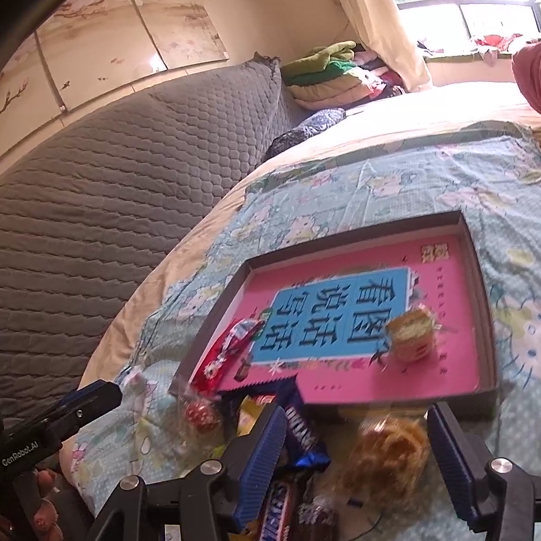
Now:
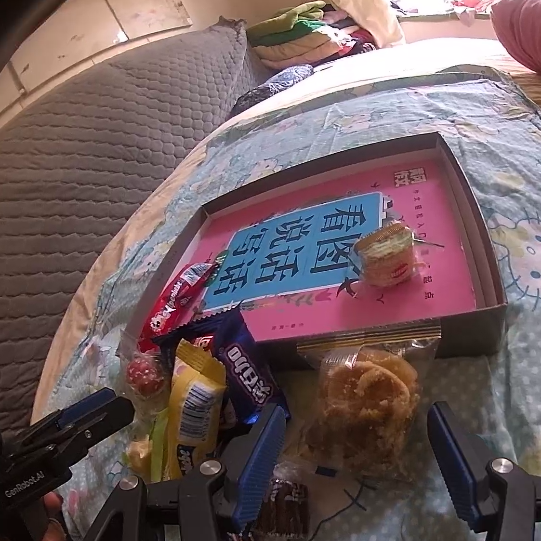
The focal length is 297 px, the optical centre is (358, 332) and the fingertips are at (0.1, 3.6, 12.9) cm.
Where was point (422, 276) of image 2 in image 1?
[439, 353]
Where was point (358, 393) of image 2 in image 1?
[383, 449]
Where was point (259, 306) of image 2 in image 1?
[303, 367]
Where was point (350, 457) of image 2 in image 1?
[374, 493]
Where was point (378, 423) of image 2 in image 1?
[397, 471]
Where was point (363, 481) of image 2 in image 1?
[383, 511]
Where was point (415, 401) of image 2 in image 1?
[425, 455]
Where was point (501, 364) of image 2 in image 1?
[494, 429]
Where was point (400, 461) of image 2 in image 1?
[411, 498]
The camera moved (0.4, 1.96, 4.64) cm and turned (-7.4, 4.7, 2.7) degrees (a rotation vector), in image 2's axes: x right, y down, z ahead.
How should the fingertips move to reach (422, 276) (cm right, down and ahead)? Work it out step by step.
Same point in image 1: (439, 353)
Lens distortion: too large to triangulate
Depth by eye ≈ 17.8 cm
Right of the camera ≈ 3.9 cm
Down from the camera ≈ -3.5 cm
Offset = (right, down, depth) − fingertips = (3.9, -3.5, 17.8) − (0.1, 3.6, 12.9) = (3.8, -7.1, 4.9) cm
Would the fingertips close on that exact spot? no
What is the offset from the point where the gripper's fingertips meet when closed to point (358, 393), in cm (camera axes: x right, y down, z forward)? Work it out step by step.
Same point in image 1: (383, 449)
Lens distortion: too large to triangulate
Depth by eye ≈ 11.6 cm
Right of the camera = (x − centre x) × depth / focal length = (358 − 358) × 11.6 / 297 = 0.0 cm
Down from the camera = (y − centre y) × depth / focal length = (393 − 332) × 11.6 / 297 = 2.4 cm
Offset = (right, down, depth) − fingertips = (0.0, 2.4, 11.6) − (0.1, 3.6, 12.9) = (-0.1, -1.2, -1.3) cm
Would the fingertips close on that exact spot? maybe
